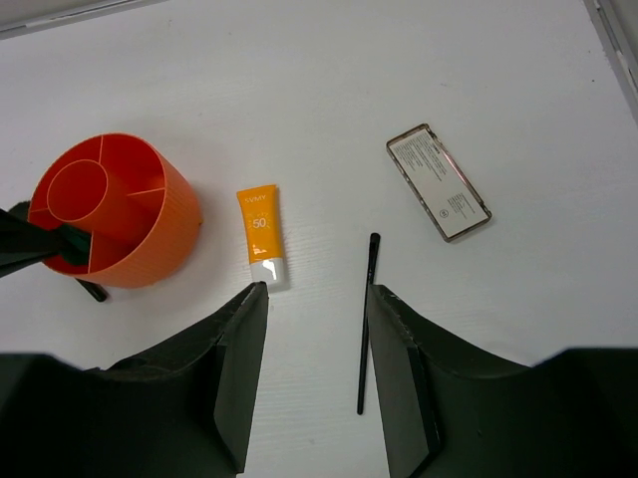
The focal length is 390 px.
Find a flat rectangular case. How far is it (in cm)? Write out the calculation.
Position in the image: (439, 181)
Edge pixels: (406, 131), (470, 230)
Size in the image = √((470 − 406)² + (230 − 131)²) = 118 px
Real size ≈ 12.9 cm
Distance = focal length × real size ÷ size in the image = 390 × 12.9 ÷ 118 = 42.6 cm
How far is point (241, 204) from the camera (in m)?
0.435
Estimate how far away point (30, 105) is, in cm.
55.8
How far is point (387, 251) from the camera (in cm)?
40.4
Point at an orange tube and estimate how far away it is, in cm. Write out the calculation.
Position in the image: (261, 234)
Edge pixels: (256, 187), (271, 292)
Size in the image = √((271 − 256)² + (292 − 187)²) = 106 px
Real size ≈ 11.8 cm
Distance = focal length × real size ÷ size in the image = 390 × 11.8 ÷ 106 = 43.4 cm
